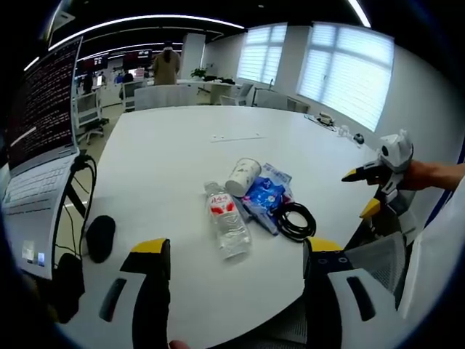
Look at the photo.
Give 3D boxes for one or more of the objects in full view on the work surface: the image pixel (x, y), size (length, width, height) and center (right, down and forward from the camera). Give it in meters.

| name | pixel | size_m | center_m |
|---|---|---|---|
| clear plastic bottle | [233, 235] | [0.148, 0.055, 0.055] | [-0.019, 0.081, 0.288] |

